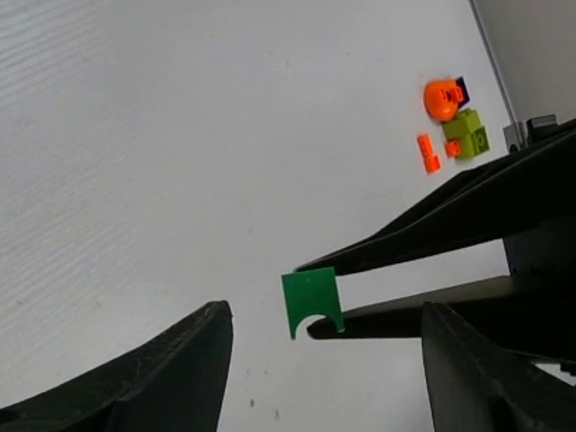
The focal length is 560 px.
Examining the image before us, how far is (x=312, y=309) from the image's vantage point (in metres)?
0.159

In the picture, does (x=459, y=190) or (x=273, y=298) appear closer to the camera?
(x=459, y=190)

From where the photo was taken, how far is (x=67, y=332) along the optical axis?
31.9 centimetres

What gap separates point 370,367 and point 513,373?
0.424 meters

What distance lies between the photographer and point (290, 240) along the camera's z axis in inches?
17.53

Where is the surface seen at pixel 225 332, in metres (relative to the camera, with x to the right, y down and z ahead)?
(-0.016, 0.030, 0.146)

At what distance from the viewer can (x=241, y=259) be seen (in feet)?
1.343

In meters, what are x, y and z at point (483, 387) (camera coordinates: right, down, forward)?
(0.031, 0.027, 0.082)

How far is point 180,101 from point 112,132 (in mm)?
56

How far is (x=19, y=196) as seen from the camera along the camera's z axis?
313 millimetres

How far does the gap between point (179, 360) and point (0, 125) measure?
0.836 feet

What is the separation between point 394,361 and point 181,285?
24.4cm

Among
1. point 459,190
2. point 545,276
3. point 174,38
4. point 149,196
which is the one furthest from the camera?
point 174,38

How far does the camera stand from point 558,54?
0.745m

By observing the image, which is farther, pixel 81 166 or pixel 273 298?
pixel 273 298

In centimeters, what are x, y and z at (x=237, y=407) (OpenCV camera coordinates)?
(-3.6, 13.6, 39.0)

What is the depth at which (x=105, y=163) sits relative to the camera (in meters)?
0.348

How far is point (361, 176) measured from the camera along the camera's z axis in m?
0.515

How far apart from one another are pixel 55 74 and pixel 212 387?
10.36 inches

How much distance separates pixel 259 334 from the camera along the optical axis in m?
0.412

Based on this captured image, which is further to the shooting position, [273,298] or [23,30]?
[273,298]

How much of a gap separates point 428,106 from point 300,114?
0.199 meters

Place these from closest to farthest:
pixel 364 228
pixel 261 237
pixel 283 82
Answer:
1. pixel 261 237
2. pixel 283 82
3. pixel 364 228
